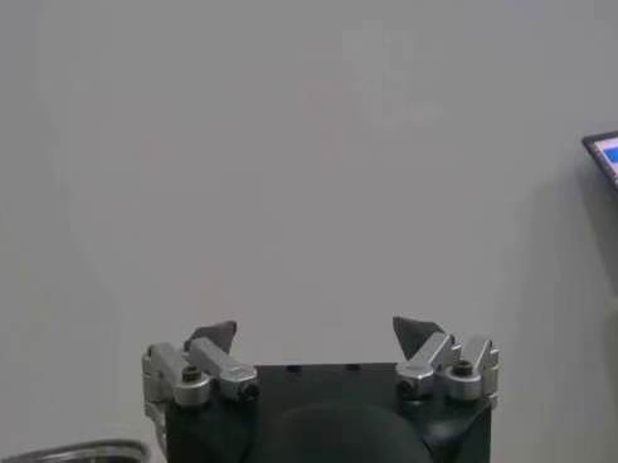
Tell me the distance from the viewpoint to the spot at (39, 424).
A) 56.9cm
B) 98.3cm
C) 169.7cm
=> A
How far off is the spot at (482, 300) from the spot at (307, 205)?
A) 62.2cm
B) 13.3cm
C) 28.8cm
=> C
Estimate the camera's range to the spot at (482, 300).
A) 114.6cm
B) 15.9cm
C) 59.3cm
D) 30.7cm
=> C
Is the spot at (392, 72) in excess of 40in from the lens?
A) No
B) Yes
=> A
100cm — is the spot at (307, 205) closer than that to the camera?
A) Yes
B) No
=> A
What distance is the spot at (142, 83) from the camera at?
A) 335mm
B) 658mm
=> B
